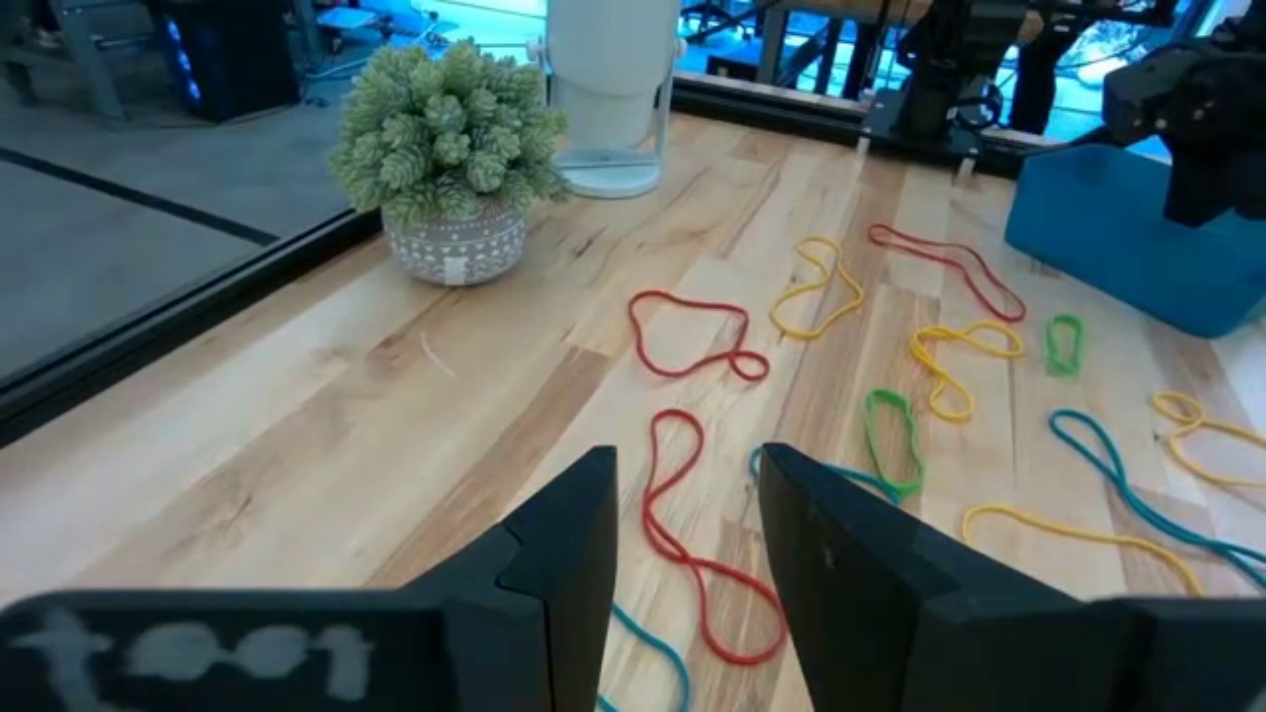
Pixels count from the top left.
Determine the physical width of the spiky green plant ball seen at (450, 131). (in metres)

Maybe 0.093m.

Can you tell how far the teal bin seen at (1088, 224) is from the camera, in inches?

Roughly 18.9in from the viewpoint.

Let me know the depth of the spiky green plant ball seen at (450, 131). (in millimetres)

Close to 352mm.

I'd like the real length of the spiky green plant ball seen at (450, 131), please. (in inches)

around 5.4in

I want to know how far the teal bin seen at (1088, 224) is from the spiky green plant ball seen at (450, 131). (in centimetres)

Just about 46.4cm.

